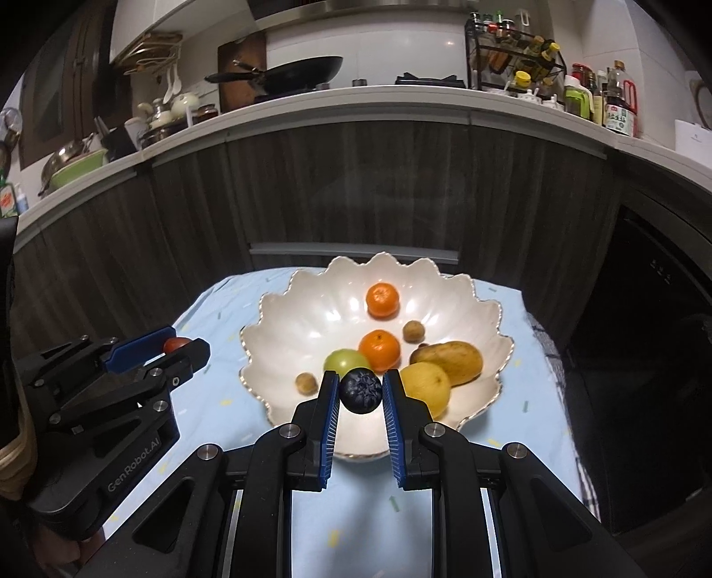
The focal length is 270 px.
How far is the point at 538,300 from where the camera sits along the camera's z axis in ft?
2.130

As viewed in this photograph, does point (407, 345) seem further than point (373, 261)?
No

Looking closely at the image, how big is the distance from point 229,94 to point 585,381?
5.651 feet

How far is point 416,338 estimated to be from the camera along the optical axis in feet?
1.066

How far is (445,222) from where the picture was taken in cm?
59.3

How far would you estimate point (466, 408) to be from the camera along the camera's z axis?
22.0cm

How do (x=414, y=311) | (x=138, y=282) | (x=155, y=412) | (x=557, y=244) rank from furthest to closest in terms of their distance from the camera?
1. (x=138, y=282)
2. (x=557, y=244)
3. (x=414, y=311)
4. (x=155, y=412)

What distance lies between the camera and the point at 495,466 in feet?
0.200

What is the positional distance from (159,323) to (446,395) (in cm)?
101.1

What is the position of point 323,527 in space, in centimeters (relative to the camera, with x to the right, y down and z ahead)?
(-3.0, 18.5, 17.3)

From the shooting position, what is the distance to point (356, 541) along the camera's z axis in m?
0.163

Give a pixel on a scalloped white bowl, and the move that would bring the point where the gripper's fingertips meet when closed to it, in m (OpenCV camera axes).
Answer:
(276, 329), offset (-0.101, -0.010, 0.191)

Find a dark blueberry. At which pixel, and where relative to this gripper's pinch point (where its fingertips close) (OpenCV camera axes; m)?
(360, 391), offset (-0.001, 0.001, -0.012)

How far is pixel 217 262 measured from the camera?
819 millimetres

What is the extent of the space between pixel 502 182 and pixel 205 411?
0.669m

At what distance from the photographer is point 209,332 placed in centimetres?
37.0

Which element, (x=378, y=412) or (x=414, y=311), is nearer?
(x=378, y=412)

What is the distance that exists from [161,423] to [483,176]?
635mm

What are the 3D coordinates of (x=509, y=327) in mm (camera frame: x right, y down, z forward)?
(205, 28, 336)
